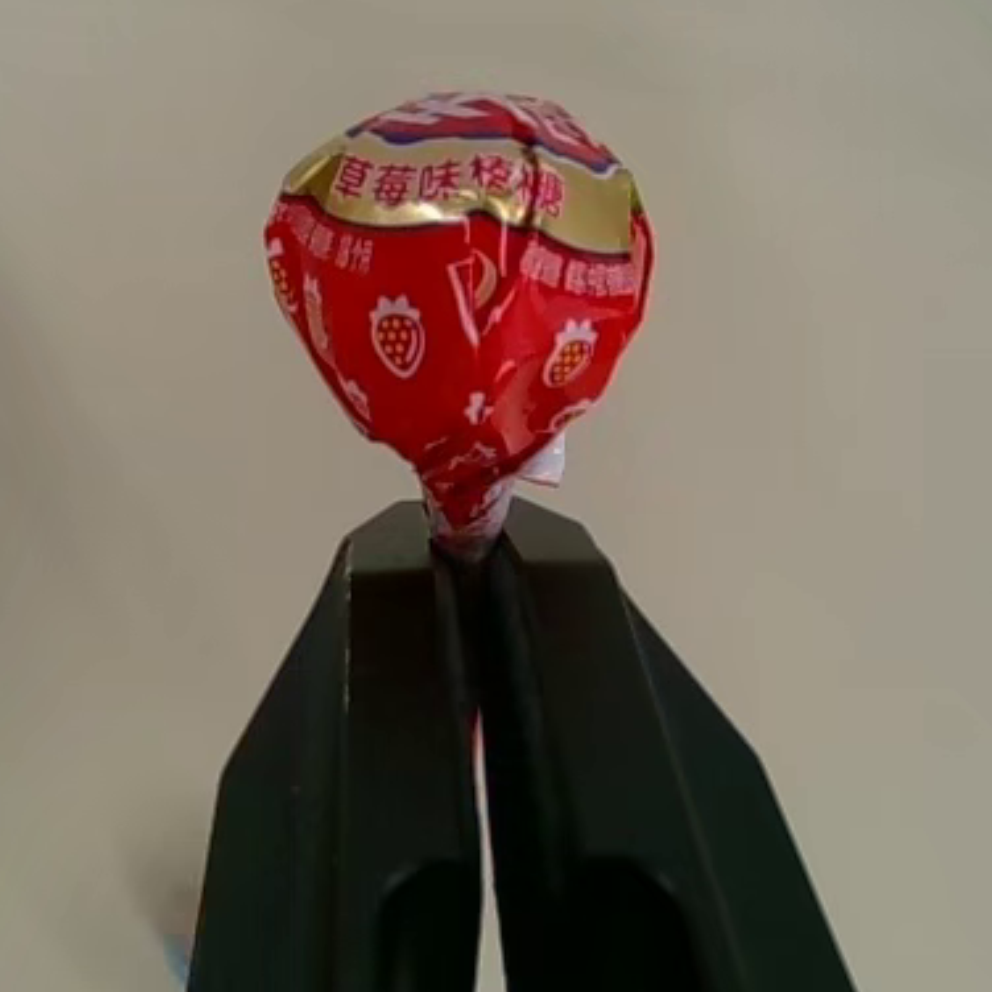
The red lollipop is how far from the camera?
7.5 centimetres
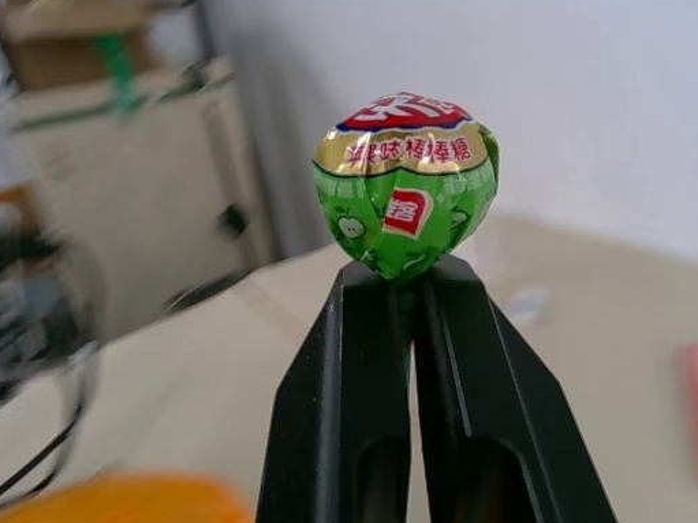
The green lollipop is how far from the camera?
7.3 centimetres
